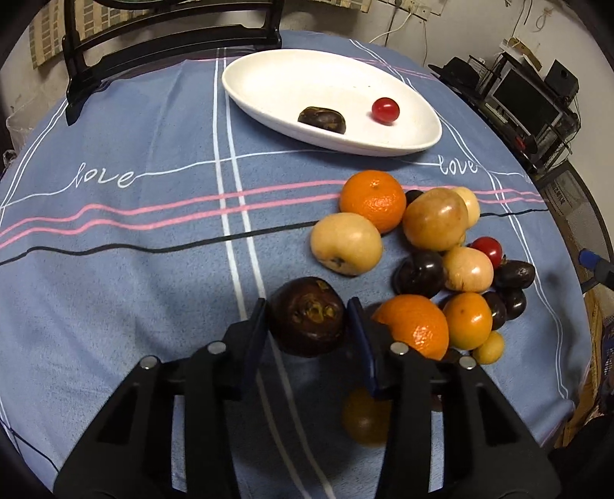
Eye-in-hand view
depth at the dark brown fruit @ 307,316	4 in.
